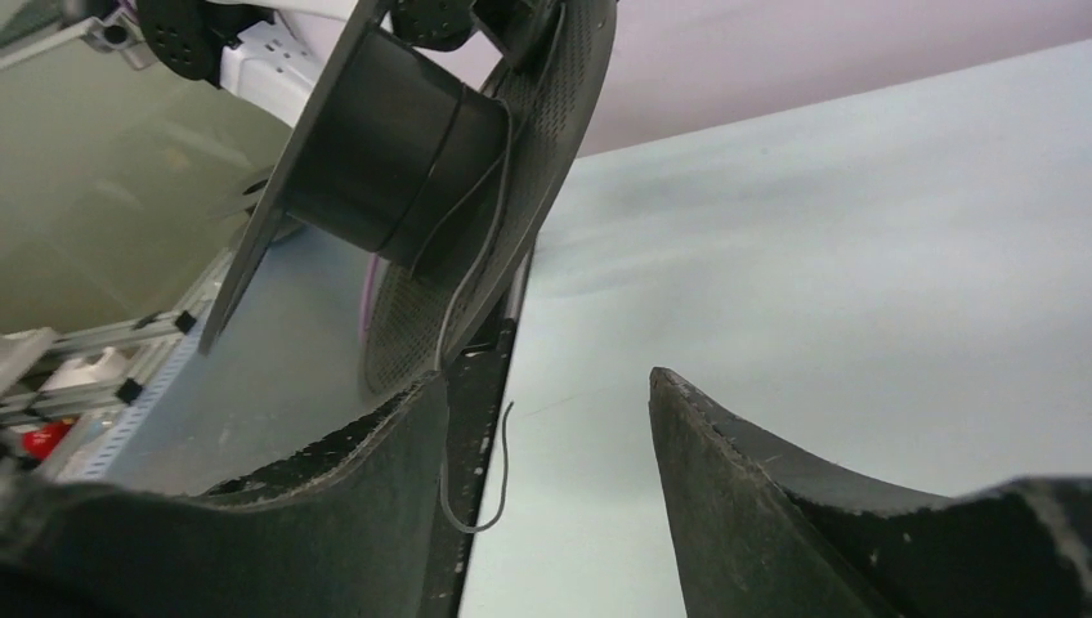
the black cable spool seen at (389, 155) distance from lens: 7.6 in
